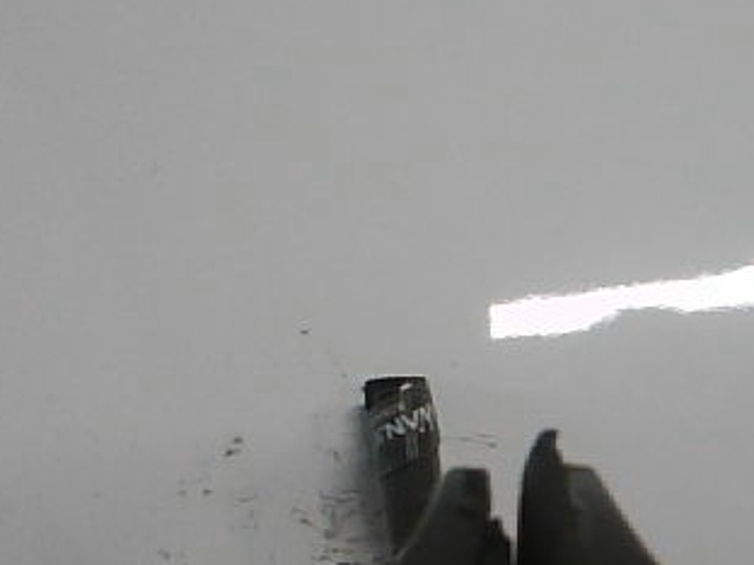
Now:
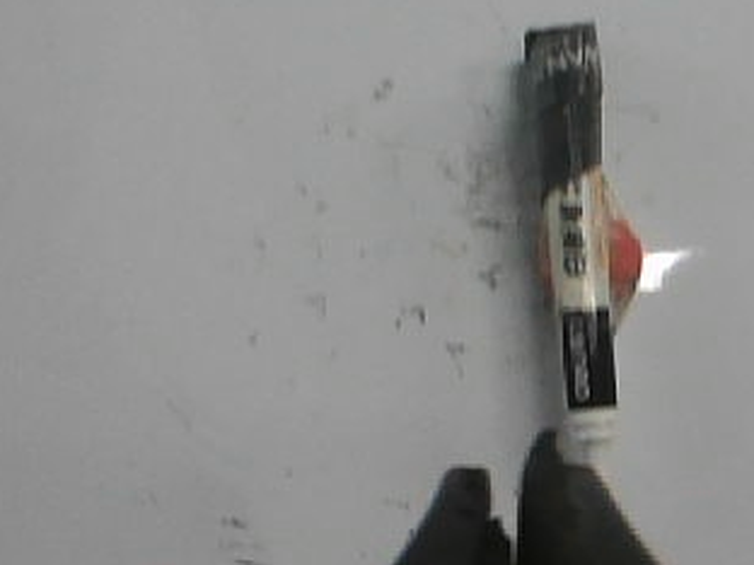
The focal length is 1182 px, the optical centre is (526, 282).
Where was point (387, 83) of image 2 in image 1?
[237, 440]
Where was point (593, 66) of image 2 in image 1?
[430, 424]
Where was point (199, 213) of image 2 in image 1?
out of view
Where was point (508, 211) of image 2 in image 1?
[365, 551]
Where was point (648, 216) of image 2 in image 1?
hidden
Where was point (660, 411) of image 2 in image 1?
out of view
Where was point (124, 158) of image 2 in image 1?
out of view
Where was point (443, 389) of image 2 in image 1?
out of view
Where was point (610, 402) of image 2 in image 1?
out of view
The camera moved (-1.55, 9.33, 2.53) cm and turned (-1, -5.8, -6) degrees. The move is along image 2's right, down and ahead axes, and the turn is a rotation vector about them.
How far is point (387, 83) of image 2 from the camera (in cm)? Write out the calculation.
In image 1: (237, 440)
Lens distortion: small
With the camera's turn undone = (237, 440) rotated by (1, 5.8, 6) degrees = (348, 392)
Disparity in y = 392 - 83 = 309 px
Pixels from centre = 392 - 282 = 110 px
Depth = (focal length × move down - pixels from centre × move ahead) / disparity = (1182 × 9.33 - 110 × 2.53) / 309 = (11028.06 - 278.3) / 309 = 10749.76 / 309 = 34.8 cm
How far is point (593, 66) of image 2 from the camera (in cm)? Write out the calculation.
In image 1: (430, 424)
Lens distortion: small
With the camera's turn undone = (430, 424) rotated by (1, 5.8, 6) degrees = (537, 398)
Disparity in y = 398 - 66 = 332 px
Pixels from centre = 398 - 282 = 116 px
Depth = (focal length × move down - pixels from centre × move ahead) / disparity = (1182 × 9.33 - 116 × 2.53) / 332 = (11028.06 - 293.48) / 332 = 10734.58 / 332 = 32.3 cm
